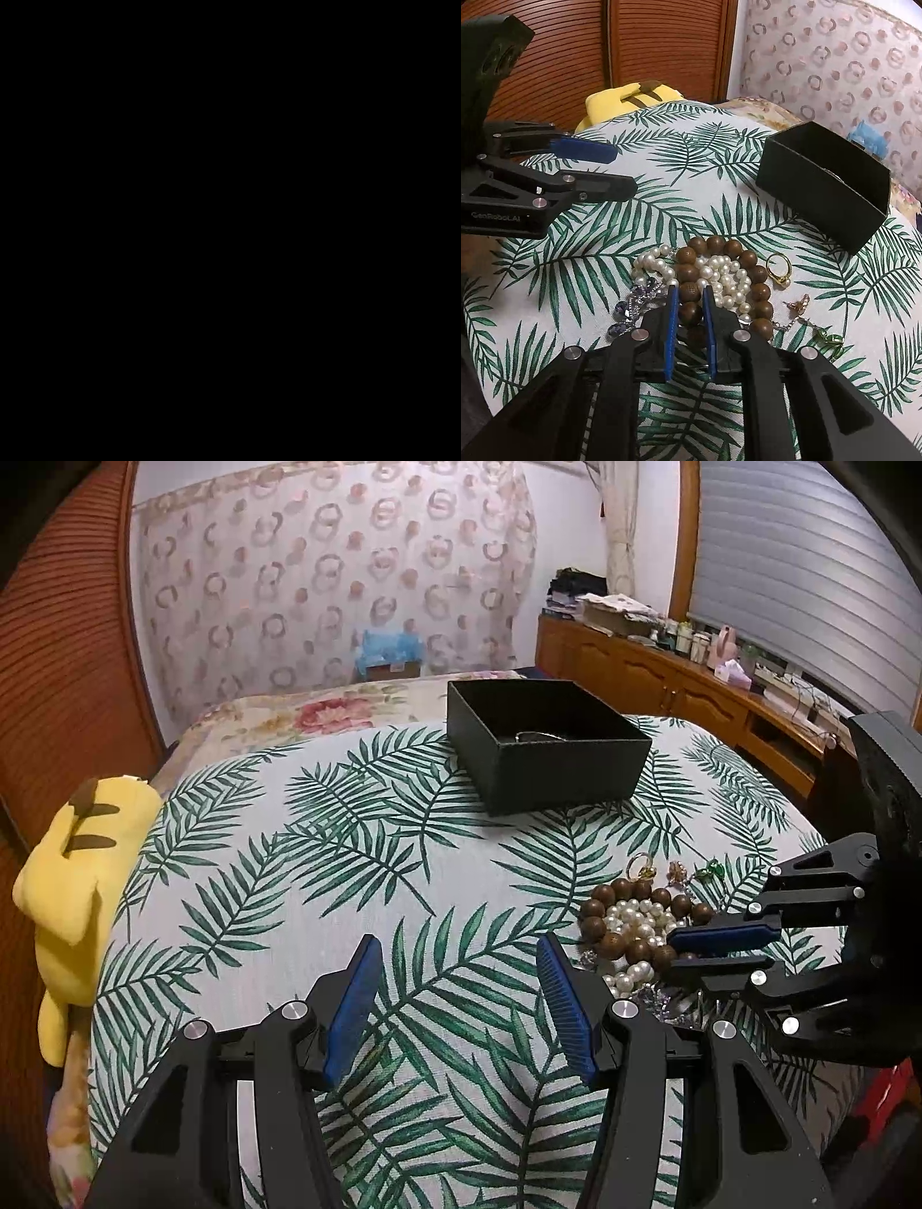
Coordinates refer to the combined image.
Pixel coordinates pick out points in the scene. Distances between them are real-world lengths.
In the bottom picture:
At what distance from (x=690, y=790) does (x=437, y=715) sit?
2.943ft

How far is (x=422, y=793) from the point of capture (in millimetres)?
258

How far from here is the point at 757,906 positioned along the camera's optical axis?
0.403 ft

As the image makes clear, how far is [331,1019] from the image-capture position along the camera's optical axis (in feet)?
0.24

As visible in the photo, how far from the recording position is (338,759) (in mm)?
291

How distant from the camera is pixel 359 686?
120.5 centimetres

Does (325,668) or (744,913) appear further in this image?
(325,668)

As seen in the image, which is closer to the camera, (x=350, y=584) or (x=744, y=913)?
(x=744, y=913)

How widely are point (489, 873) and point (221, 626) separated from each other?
6.962 ft

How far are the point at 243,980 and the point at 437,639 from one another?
2.15 meters

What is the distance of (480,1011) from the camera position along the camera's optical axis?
5.76 inches

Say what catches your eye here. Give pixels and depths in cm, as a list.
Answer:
- open black box (548, 749): 20.9 cm

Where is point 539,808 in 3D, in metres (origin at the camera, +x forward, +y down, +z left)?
(0.247, -0.031, -0.056)

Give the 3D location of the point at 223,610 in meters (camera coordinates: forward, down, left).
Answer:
(1.248, -1.306, 1.278)

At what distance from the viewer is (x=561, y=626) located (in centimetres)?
176.8

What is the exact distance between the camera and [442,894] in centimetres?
19.3

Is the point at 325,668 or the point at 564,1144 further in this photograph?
the point at 325,668

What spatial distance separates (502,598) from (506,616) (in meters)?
0.12
